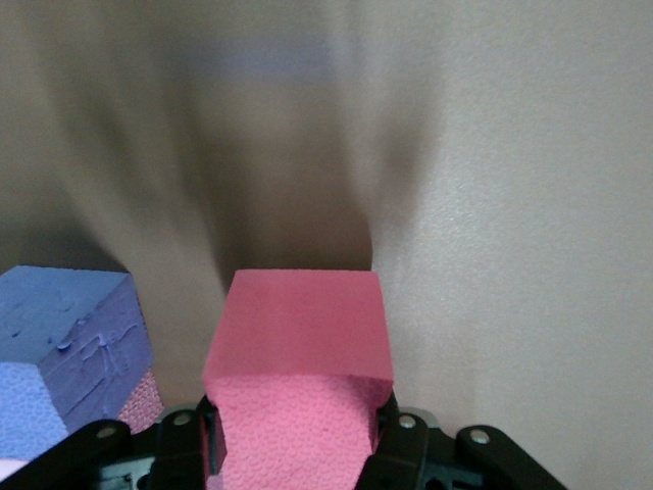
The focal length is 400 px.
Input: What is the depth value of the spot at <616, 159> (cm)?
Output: It's roughly 14.5 cm from the lens.
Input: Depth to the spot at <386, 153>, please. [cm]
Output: Roughly 15.2 cm from the viewpoint.
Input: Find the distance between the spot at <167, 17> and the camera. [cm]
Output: Close to 13.5 cm.
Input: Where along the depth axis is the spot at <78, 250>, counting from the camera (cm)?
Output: 18.5 cm from the camera.
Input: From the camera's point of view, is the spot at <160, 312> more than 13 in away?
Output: no
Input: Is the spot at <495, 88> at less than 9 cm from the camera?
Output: no
